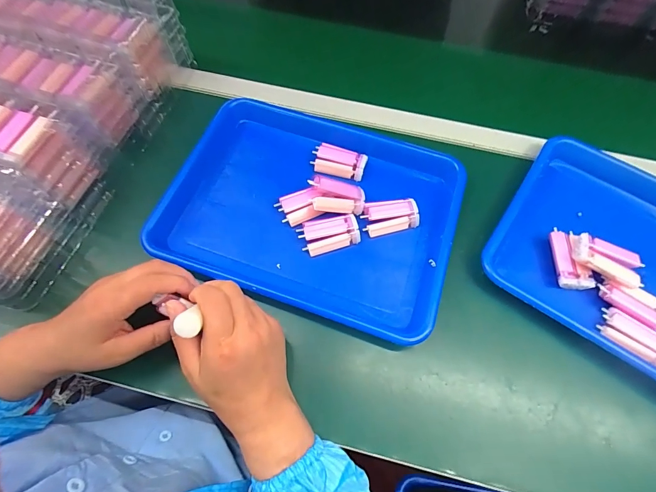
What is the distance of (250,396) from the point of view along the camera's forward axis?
0.282 metres

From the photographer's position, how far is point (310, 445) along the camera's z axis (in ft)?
1.014

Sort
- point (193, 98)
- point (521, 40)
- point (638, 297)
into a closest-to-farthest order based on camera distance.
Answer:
point (638, 297) < point (193, 98) < point (521, 40)

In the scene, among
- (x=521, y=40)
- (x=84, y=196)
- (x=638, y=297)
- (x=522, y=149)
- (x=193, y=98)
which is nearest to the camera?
(x=638, y=297)

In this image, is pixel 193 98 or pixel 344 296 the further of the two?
pixel 193 98

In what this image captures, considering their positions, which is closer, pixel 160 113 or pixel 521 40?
pixel 160 113

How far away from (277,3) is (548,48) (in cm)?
58.7

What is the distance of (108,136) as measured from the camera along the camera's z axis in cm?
43.2

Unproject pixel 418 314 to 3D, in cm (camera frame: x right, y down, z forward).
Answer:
(9.5, 7.2, 37.0)

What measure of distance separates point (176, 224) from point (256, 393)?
0.743 feet

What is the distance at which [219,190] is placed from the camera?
44.7 cm

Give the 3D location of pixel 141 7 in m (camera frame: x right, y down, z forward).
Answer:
(-0.253, -0.323, 0.476)

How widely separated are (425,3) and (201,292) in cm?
72.7

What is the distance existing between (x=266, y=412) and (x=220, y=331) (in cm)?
8.6

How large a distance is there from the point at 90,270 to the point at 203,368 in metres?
0.231

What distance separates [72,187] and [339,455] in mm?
395

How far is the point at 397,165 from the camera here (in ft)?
1.536

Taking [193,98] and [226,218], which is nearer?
[226,218]

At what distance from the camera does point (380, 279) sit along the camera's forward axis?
1.312 feet

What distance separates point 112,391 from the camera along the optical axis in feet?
1.350

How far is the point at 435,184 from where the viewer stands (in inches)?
17.70

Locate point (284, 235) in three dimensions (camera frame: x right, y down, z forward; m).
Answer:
(-0.053, -0.013, 0.420)

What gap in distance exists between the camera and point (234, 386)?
27.8 cm
